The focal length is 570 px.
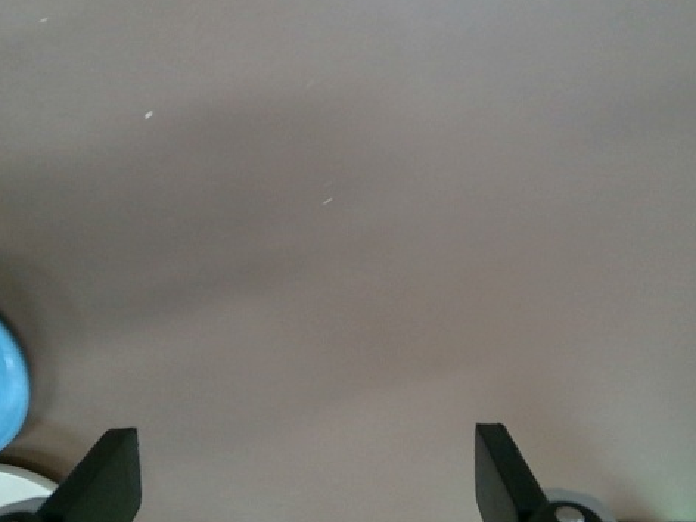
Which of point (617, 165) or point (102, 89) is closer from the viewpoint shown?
point (102, 89)

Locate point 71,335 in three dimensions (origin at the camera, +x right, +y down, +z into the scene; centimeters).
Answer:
(-25.6, 6.9, 52.9)

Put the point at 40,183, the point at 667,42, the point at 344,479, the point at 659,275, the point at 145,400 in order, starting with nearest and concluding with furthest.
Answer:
the point at 667,42
the point at 40,183
the point at 659,275
the point at 145,400
the point at 344,479

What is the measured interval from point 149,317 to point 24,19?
265 mm

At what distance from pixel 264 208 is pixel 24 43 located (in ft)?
0.738

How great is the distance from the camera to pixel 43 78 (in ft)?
1.437

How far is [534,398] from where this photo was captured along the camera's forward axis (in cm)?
56.3

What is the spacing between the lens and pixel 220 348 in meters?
0.536

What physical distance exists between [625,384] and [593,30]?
0.333m

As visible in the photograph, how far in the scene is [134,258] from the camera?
1.640 feet

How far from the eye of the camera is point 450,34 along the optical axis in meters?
0.429

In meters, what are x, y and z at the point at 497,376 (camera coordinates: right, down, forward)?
(0.143, 0.110, 0.552)

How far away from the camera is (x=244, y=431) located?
1.882 feet

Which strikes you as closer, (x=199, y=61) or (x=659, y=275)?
(x=199, y=61)

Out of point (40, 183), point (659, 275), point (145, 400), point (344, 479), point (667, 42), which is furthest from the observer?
point (344, 479)

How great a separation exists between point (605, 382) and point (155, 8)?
0.519m

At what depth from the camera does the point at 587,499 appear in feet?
1.991

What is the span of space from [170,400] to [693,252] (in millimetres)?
502

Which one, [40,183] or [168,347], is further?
[168,347]

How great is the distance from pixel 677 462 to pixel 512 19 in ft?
1.566

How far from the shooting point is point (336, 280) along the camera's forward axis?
510 mm

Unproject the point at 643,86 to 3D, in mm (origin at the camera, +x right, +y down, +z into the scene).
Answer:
(236, -139, 446)

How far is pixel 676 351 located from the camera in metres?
0.543
